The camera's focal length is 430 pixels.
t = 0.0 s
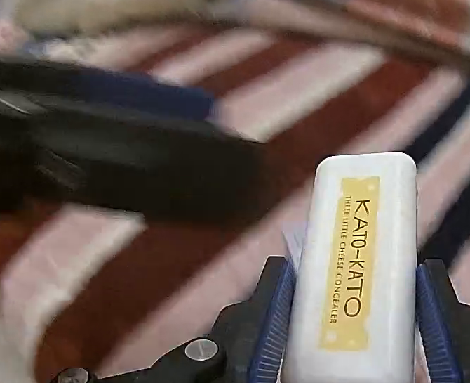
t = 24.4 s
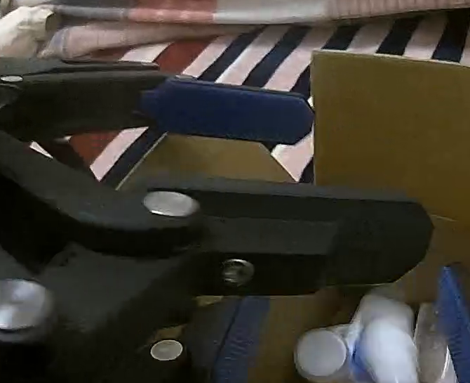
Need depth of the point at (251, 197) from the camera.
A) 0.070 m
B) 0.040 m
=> A) 0.070 m
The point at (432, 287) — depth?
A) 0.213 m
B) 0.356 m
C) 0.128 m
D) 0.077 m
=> A) 0.213 m
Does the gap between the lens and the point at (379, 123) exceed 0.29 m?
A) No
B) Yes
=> A) No
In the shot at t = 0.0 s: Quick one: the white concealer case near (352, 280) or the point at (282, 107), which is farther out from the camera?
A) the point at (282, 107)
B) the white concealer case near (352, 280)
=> A) the point at (282, 107)
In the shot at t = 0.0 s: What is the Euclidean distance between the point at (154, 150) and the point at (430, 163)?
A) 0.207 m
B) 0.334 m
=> B) 0.334 m
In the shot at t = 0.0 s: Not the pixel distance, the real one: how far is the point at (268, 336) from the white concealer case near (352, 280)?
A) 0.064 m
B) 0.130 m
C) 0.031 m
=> C) 0.031 m
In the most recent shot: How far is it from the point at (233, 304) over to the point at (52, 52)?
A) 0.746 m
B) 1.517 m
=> A) 0.746 m
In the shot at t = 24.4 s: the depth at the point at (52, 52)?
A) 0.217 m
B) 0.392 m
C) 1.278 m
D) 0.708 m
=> D) 0.708 m
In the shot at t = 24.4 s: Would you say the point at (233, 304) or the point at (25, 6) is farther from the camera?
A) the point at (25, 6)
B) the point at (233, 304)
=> A) the point at (25, 6)
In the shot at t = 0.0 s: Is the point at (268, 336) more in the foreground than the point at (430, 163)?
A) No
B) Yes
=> B) Yes
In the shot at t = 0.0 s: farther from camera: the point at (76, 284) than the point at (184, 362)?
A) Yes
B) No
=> A) Yes
